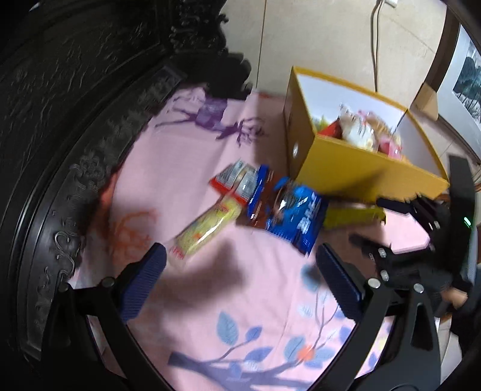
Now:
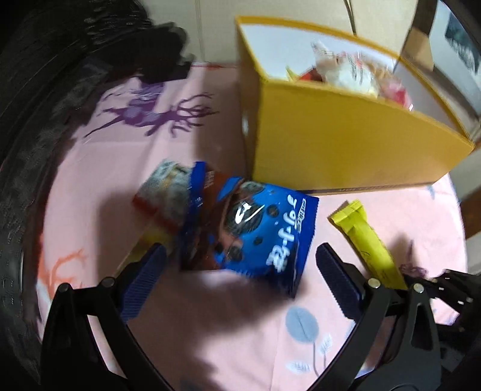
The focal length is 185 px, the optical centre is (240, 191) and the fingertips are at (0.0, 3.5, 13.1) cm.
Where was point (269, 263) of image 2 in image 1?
[298, 227]
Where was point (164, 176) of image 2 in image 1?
[240, 169]
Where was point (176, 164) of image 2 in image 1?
[247, 164]
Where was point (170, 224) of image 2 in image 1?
[241, 198]
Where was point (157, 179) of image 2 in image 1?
[235, 171]
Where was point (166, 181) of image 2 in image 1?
[241, 173]
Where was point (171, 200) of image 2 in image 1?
[243, 185]
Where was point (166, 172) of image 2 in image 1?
[241, 168]
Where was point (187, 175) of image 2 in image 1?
[255, 172]
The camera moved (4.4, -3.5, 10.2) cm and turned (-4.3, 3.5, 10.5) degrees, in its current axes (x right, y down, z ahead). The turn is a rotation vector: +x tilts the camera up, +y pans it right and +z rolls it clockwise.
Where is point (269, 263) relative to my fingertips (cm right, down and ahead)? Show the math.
In image 1: (298, 227)
Lens distortion: small
Without the rotation = (298, 227) rotated by (4.3, -3.5, -10.5) degrees = (290, 203)
Parallax in y = 203 - 263 = -60 px
Pixels from centre = 203 - 191 = 12 px
Depth = (focal length * move down - pixels from centre * move ahead) / parallax = (185 * (-3.5) - 12 * 10.2) / (-60) = (-647.5 - 122.4) / (-60) = -769.9 / (-60) = 12.8 cm
Right of the camera ~ 2.2 cm
Down from the camera ~ 5.3 cm
Offset = (right, down, depth) - fingertips = (2.2, 5.3, 12.8) - (0.0, 3.5, 13.1) = (2.2, 1.8, -0.3) cm
Is that point where the fingertips would close? maybe
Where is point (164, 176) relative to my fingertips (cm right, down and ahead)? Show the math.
In image 1: (240, 169)
Lens distortion: too large to triangulate
Depth by eye ~ 15.4 cm
Right of the camera ~ -6.7 cm
Down from the camera ~ -1.4 cm
Offset = (right, down, depth) - fingertips = (-6.7, -1.4, 15.4) - (0.0, 3.5, 13.1) = (-6.7, -4.9, 2.3) cm
Is that point where the fingertips would close? no
